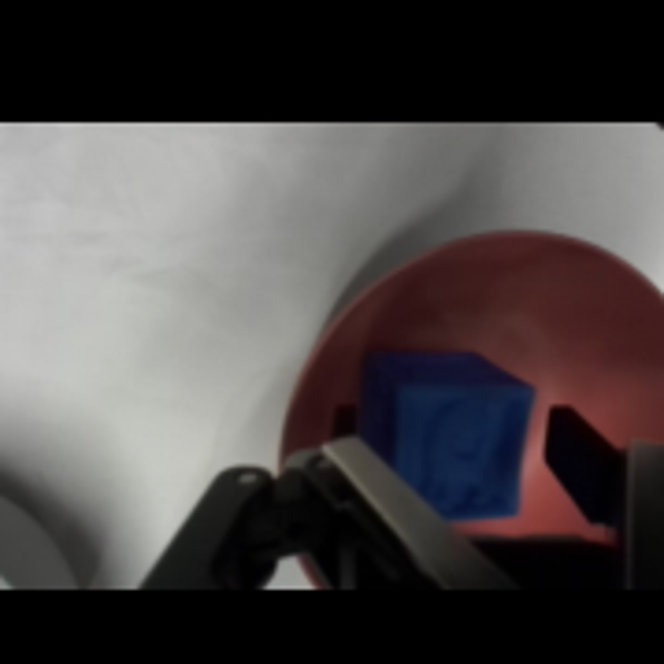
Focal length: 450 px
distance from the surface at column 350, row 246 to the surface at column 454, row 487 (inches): 4.6
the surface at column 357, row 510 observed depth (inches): 3.6
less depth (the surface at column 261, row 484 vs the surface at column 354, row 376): surface at column 261, row 484
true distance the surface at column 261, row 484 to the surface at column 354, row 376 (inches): 3.9
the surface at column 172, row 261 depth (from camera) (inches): 8.1
